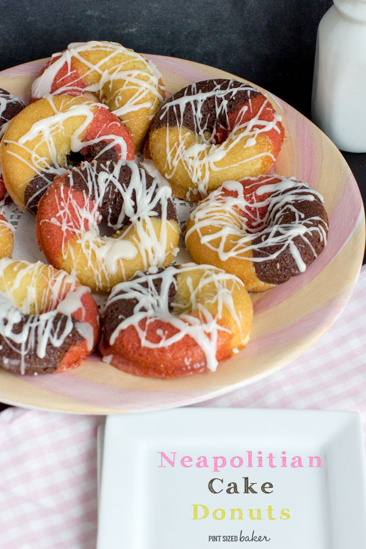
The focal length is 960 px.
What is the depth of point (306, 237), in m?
0.531
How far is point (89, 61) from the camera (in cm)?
60.0
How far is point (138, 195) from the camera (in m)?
0.544
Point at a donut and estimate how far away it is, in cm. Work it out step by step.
Pixel: (175, 321)
Opposite edges: (101, 338), (251, 304)
Span in pixels = √((251 - 101)² + (338 - 304)²) = 154 px
Physical span ≈ 7.9 cm
Distance = focal length · physical span / span in pixels = 960 · 7.9 / 154 = 49.2 cm
